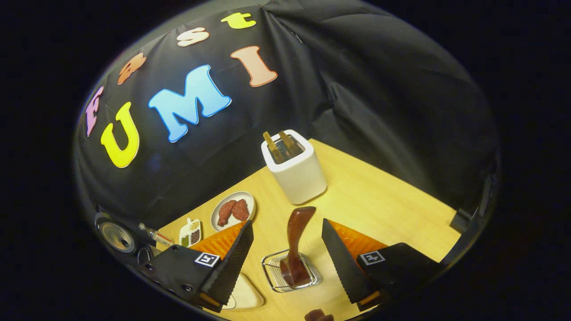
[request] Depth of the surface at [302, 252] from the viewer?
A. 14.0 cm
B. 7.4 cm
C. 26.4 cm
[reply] C.
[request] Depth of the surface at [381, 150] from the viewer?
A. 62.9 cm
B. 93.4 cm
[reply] A.
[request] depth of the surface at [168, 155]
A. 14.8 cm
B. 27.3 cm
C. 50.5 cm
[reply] C.
